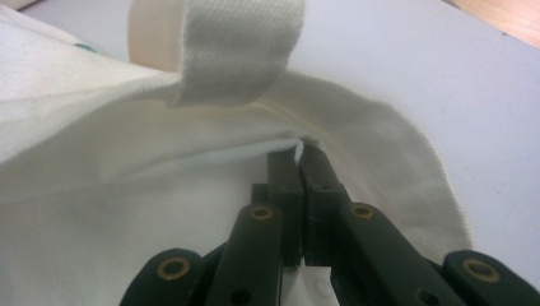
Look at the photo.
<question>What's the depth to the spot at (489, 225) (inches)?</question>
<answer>From where the picture was taken, the spot at (489, 225) is about 5.0 inches away.</answer>
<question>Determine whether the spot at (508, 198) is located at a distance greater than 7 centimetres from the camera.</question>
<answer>Yes.</answer>
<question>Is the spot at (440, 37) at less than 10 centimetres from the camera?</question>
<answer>No.</answer>
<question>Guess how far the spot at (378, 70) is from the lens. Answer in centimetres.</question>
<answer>From the viewpoint of this photo, the spot at (378, 70) is 16.6 centimetres away.</answer>
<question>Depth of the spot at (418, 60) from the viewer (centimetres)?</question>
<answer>Measured from the camera, the spot at (418, 60) is 17.0 centimetres away.</answer>
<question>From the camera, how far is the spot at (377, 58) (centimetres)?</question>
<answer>Looking through the camera, the spot at (377, 58) is about 17.0 centimetres away.</answer>
